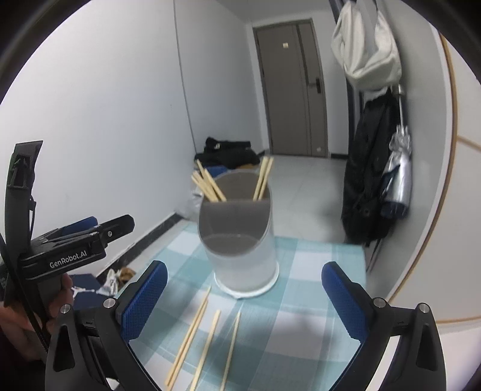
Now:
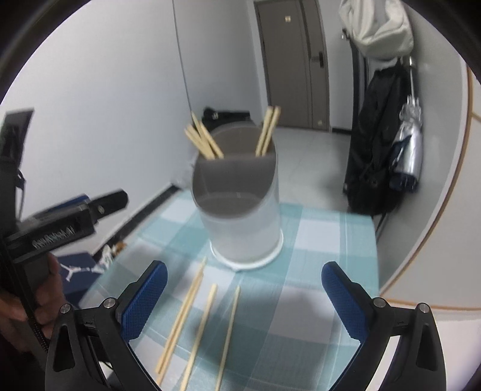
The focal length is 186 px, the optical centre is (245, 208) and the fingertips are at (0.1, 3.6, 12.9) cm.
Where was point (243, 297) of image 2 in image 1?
[243, 321]
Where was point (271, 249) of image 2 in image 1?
[268, 280]
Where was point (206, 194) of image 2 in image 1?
[211, 235]
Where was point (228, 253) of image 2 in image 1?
[230, 283]
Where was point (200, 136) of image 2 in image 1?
[204, 180]
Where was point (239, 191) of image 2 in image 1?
[239, 233]
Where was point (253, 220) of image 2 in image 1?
[251, 256]
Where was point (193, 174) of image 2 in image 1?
[199, 216]
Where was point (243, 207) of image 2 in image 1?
[242, 246]
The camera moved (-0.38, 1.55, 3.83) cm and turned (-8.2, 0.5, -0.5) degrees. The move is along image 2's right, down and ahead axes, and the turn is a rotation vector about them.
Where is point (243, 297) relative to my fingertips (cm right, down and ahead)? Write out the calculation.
Same point in image 1: (243, 321)
Lens distortion: too large to triangulate
Depth by eye ≈ 22.6 cm
Right of the camera ≈ -0.3 cm
Down from the camera ≈ 11.8 cm
From the fingertips = (right, down, depth) - fingertips = (-0.3, 11.8, 22.6) - (0.1, 3.6, 12.9) = (-0.4, 8.2, 9.7) cm
Between the fingers? no
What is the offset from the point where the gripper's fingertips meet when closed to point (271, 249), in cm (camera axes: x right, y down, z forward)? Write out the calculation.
Same point in image 1: (268, 280)
Lens distortion: small
Without the rotation = (268, 280) rotated by (8.2, -0.5, 0.5) degrees = (265, 251)
Parallax in x = 265 - 271 = -6 px, too small to triangulate
Depth by eye ≈ 25.7 cm
Right of the camera ≈ 3.7 cm
Down from the camera ≈ 5.8 cm
From the fingertips = (right, down, depth) - fingertips = (3.7, 5.8, 25.7) - (0.1, 3.6, 12.9) = (3.6, 2.2, 12.8) cm
Between the fingers? no
